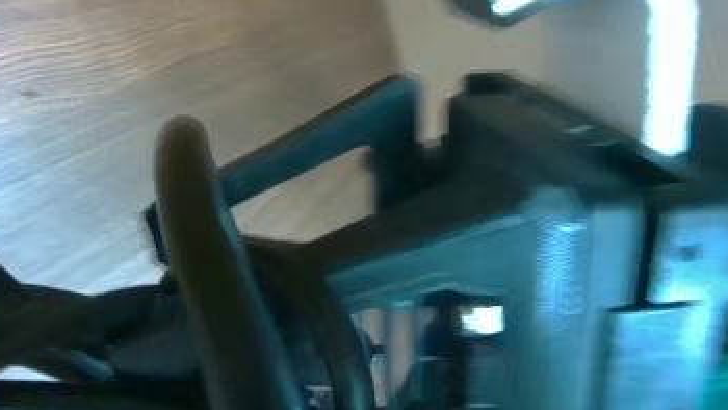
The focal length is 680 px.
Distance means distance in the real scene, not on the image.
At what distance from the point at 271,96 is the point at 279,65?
3.3 centimetres

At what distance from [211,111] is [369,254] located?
38.9 centimetres

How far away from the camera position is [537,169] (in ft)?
0.372

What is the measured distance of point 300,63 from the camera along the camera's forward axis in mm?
596

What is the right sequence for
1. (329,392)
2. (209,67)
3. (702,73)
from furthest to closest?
1. (702,73)
2. (209,67)
3. (329,392)

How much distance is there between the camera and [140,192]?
40.2 cm

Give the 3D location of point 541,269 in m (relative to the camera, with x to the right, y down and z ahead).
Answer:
(0.028, 0.010, 0.107)

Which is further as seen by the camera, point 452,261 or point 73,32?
point 73,32

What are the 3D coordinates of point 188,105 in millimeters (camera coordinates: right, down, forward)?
(-117, -67, 450)

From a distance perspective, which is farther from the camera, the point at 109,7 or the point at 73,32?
the point at 109,7

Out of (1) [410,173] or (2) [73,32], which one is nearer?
(1) [410,173]

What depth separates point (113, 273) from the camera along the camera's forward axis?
37.8 cm

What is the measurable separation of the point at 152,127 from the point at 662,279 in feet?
1.187

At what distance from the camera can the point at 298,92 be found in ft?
1.926

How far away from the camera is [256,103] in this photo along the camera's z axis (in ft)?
1.728

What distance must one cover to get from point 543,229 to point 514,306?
0.047ft

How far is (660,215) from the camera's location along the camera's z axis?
10.8 centimetres

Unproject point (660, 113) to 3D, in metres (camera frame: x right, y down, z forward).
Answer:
(0.056, -0.017, 0.126)

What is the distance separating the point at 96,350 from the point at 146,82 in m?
0.324

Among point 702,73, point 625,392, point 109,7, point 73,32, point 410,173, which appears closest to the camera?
point 625,392

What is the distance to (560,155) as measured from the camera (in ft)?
0.394

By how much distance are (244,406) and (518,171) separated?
0.220ft

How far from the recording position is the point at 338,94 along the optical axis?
65.9 cm
